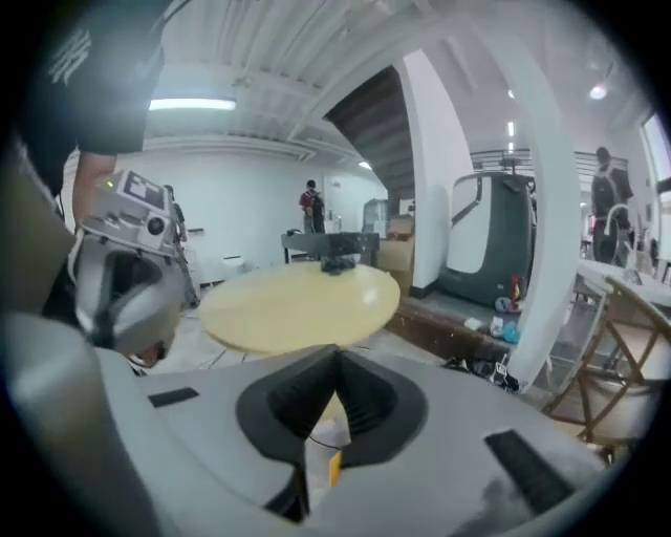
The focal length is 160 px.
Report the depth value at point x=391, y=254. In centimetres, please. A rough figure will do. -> 135 cm
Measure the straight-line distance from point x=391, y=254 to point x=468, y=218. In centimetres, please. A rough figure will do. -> 71 cm
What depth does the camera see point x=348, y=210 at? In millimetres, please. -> 4180 mm
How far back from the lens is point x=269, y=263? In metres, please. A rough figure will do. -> 3.18 m
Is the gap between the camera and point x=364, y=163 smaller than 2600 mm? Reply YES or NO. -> NO
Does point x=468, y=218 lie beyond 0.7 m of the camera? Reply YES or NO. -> YES
